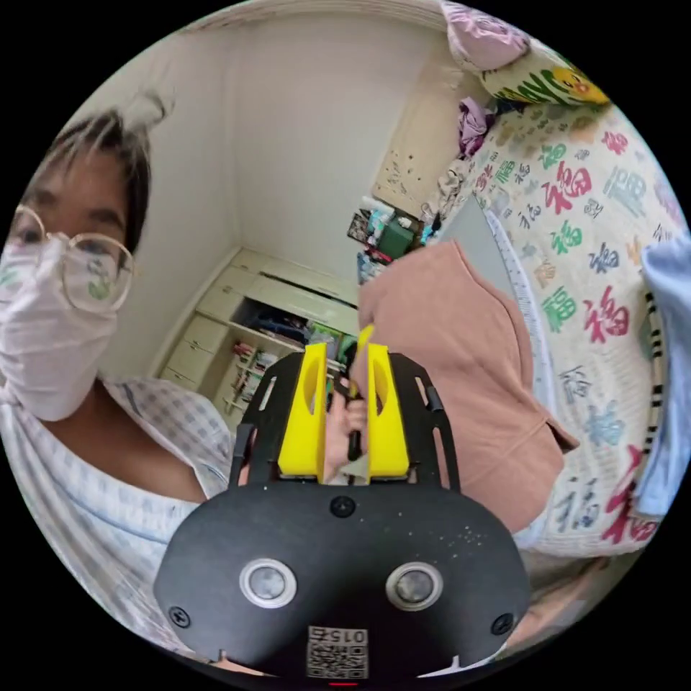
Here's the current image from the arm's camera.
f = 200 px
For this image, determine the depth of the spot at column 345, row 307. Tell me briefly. The depth of the spot at column 345, row 307 is 3.13m.
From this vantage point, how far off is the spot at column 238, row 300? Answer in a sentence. The estimated depth of the spot at column 238, row 300 from the camera is 2.78m.
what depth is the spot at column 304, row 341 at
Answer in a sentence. The spot at column 304, row 341 lies at roughly 2.85m from the camera.
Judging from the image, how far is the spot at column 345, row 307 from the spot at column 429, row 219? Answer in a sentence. A string stretched from the spot at column 345, row 307 to the spot at column 429, row 219 would measure 1.83m.
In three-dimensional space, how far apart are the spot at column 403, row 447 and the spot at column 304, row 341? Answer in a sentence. The distance of the spot at column 403, row 447 from the spot at column 304, row 341 is about 2.85m.
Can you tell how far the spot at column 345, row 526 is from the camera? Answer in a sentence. In camera coordinates, the spot at column 345, row 526 has a depth of 0.04m.
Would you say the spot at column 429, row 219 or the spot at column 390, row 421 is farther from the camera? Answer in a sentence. When the spot at column 429, row 219 and the spot at column 390, row 421 are compared by camera distance, the farther is the spot at column 429, row 219.
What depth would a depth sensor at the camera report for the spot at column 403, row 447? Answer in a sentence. The estimated depth of the spot at column 403, row 447 from the camera is 0.06m.
